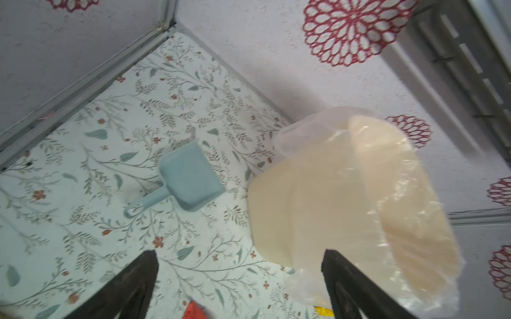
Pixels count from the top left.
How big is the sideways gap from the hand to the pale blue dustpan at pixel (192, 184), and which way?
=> It's 9.5 centimeters left.
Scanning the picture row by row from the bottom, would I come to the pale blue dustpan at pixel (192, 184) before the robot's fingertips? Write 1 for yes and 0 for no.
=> 0.
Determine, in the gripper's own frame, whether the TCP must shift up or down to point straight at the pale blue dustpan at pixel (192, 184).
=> It's down.
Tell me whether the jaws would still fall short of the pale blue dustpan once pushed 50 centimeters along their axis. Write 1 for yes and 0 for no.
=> 0
